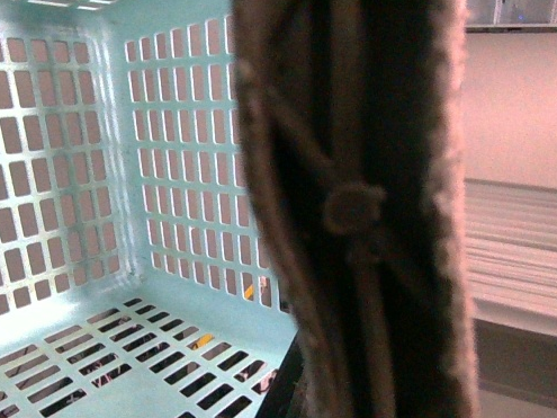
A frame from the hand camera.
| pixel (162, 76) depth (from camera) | 29.6 centimeters |
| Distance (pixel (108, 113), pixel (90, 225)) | 8.1 centimeters |
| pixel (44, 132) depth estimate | 29.3 centimeters |
